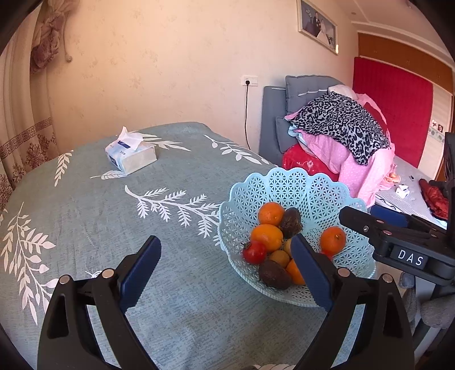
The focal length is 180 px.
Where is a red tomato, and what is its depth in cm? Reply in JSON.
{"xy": [254, 252], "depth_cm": 17.8}
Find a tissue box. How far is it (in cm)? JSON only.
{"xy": [131, 155], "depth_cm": 34.0}
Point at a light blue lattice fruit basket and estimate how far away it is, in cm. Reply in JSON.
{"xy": [299, 187], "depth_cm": 27.2}
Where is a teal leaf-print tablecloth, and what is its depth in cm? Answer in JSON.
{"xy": [85, 228], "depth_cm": 22.2}
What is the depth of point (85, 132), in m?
0.807
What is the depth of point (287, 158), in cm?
143.7
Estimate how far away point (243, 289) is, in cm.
17.5
